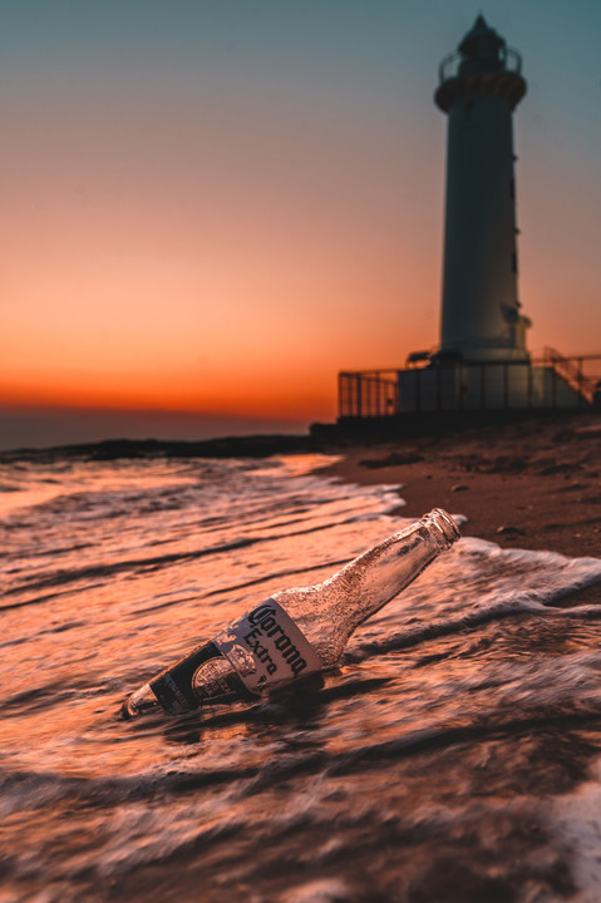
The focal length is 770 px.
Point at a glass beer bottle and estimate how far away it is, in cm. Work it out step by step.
Location: (295, 626)
Opposite edges: (127, 716), (458, 531)
Size in the image = √((458 - 127)² + (716 - 531)²) = 379 px
True size ≈ 23.7 cm
Distance = focal length · true size / size in the image = 770 · 23.7 / 379 = 48.2 cm
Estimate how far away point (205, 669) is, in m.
0.471
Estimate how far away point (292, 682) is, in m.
0.472
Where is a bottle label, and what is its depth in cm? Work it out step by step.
Location: (267, 647)
Opposite edges: (222, 631), (321, 667)
Size in the image = √((321 - 222)² + (667 - 631)²) = 105 px
True size ≈ 6.3 cm
Distance = focal length · true size / size in the image = 770 · 6.3 / 105 = 46.2 cm
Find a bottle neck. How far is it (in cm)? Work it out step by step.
Location: (389, 567)
Opposite edges: (339, 608), (451, 518)
Size in the image = √((451 - 339)² + (608 - 518)²) = 144 px
True size ≈ 9.7 cm
Distance = focal length · true size / size in the image = 770 · 9.7 / 144 = 51.9 cm
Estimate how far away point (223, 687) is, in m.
0.475
